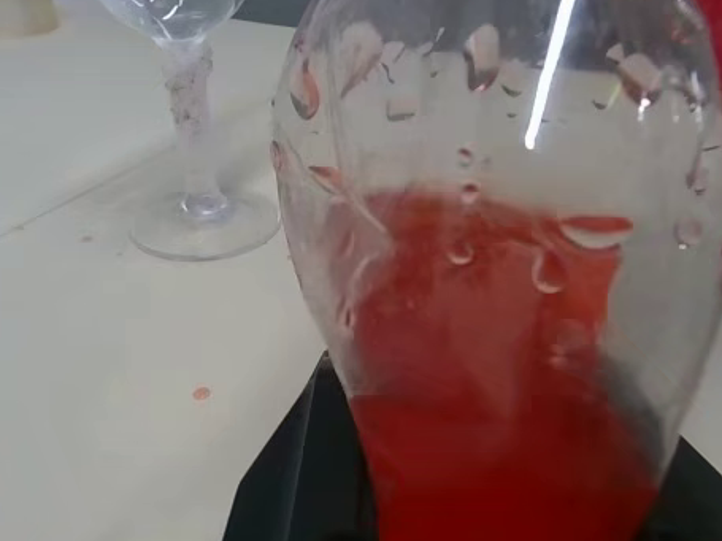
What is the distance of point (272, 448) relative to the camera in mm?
70

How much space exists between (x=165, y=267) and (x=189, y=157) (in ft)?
0.17

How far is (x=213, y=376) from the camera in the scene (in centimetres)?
22.5

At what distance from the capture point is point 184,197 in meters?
0.32

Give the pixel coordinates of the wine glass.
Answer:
[183,56]

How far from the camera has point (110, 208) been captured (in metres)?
0.34

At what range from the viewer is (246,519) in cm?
6.3

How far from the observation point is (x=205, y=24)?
0.789 ft

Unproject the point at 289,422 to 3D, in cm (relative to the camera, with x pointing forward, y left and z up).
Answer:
(7.3, 0.8, -1.8)

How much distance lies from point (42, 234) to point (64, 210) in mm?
25

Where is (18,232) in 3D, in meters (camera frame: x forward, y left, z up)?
(0.314, 0.166, 0.018)

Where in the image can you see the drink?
(508, 468)

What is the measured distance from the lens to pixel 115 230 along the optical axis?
0.32 m

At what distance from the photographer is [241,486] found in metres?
0.07
